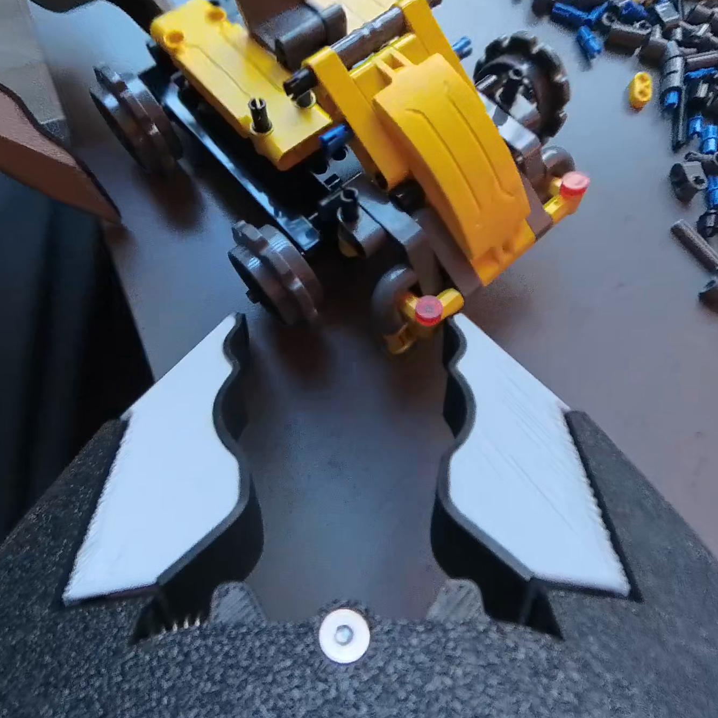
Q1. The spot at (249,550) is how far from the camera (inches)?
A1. 2.9

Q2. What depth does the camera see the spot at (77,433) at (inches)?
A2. 10.2

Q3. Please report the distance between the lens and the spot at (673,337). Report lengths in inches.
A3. 6.7

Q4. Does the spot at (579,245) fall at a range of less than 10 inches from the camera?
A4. Yes.

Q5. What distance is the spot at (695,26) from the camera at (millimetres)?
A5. 202

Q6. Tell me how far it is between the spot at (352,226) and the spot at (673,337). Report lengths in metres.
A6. 0.135

